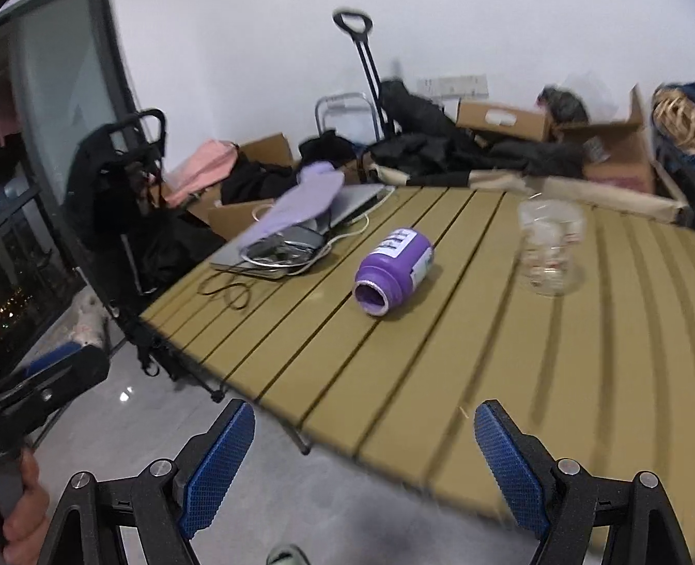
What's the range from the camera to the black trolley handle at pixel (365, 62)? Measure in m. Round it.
Around 0.81 m
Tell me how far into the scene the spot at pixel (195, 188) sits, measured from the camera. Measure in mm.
Around 1375 mm
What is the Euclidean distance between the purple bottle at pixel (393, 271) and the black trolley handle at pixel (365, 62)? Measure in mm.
Around 834 mm
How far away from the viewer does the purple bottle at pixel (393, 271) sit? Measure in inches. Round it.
Around 12 in
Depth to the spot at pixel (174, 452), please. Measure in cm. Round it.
Around 82 cm
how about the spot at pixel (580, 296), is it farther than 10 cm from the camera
Yes
